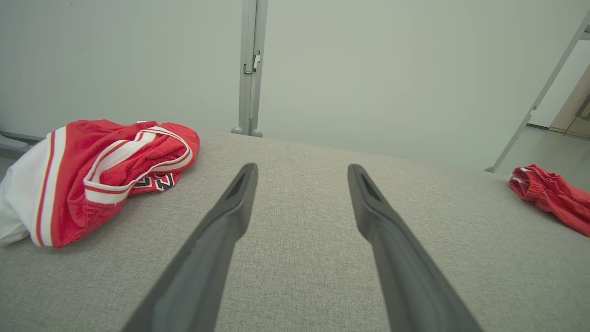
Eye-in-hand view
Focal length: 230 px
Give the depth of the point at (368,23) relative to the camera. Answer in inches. Roughly 24.1 inches from the viewpoint.
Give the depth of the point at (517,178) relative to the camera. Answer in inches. Roughly 17.4 inches from the viewpoint.
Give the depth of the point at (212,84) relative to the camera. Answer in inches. Roughly 26.9 inches from the viewpoint.
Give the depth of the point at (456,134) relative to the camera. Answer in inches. Roughly 30.6 inches from the viewpoint.
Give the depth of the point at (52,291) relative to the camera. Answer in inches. Roughly 6.7 inches from the viewpoint.
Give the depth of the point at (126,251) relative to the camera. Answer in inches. Roughly 8.0 inches from the viewpoint.
